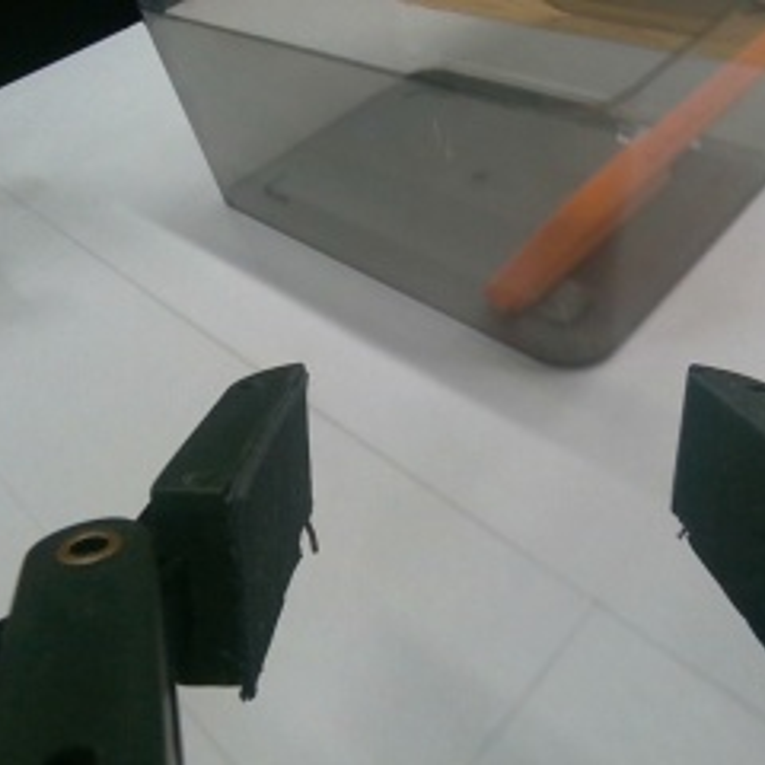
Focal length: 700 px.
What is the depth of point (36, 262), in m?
0.346
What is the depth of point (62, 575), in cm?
6.1
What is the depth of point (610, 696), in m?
0.174
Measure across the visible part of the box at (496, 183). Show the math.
Actual span ≈ 24.3 cm
Edges: (218, 183), (763, 183)
Apparent span = 763 − 218 = 545 px
